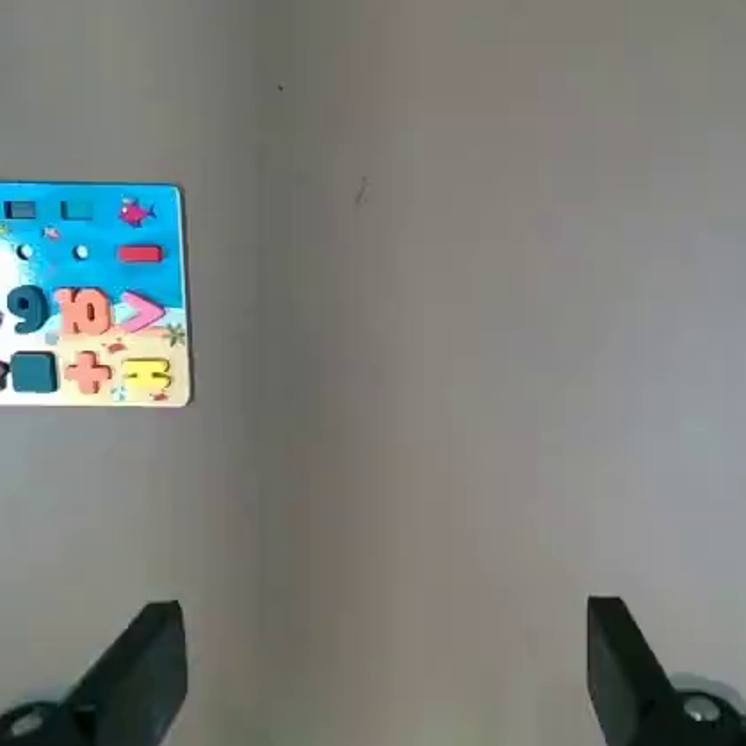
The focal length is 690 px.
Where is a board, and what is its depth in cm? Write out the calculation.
Pixel: (13, 294)
Endpoints: (23, 402), (26, 182)
Apparent size = sqrt((26 - 23)^2 + (402 - 182)^2) = 220 px
Actual size ≈ 17.8 cm
Depth = focal length * actual size / apparent size = 690 * 17.8 / 220 = 55.8 cm
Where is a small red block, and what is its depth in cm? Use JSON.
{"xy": [129, 251], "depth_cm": 54.2}
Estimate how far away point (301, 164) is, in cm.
53.5
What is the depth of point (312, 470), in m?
0.580
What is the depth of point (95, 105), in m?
0.524
